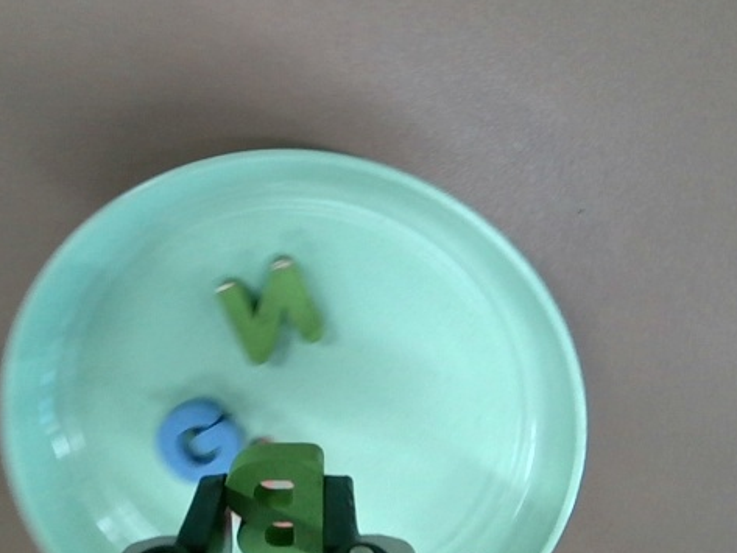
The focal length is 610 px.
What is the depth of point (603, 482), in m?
0.228
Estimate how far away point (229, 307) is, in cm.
20.8
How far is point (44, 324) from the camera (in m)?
0.204
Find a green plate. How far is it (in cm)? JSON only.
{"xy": [438, 391], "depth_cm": 21.8}
